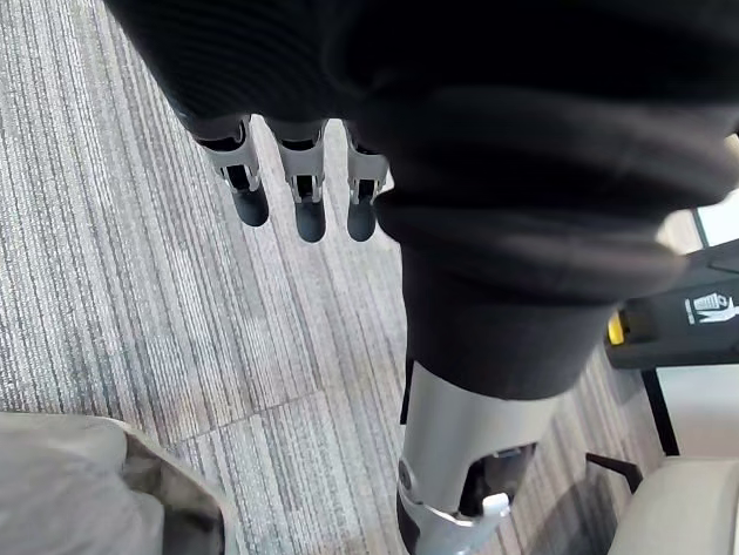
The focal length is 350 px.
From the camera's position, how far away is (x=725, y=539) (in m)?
0.452

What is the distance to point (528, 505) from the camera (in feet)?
1.923

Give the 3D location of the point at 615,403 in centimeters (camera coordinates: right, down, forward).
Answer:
(59.3, 30.3, 83.7)

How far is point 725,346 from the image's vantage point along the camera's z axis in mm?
884

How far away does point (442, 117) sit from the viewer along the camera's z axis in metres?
0.055

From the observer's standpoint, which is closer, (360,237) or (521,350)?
(521,350)

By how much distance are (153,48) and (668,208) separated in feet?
0.317

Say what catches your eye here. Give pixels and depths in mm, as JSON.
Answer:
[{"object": "dark container", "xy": [696, 319], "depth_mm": 936}]

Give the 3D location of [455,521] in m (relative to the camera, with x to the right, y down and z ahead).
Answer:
(0.021, 0.058, 0.082)

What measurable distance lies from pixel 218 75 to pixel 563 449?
826 millimetres

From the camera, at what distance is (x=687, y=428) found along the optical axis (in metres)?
1.022

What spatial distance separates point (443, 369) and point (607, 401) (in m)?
0.960

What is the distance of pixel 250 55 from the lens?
0.067 m

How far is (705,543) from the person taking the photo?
463 millimetres

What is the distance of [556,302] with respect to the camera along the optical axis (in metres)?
0.062

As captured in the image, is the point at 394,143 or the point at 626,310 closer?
the point at 394,143

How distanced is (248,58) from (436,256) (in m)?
0.050

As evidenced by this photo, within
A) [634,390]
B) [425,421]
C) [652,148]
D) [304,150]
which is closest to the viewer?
[652,148]
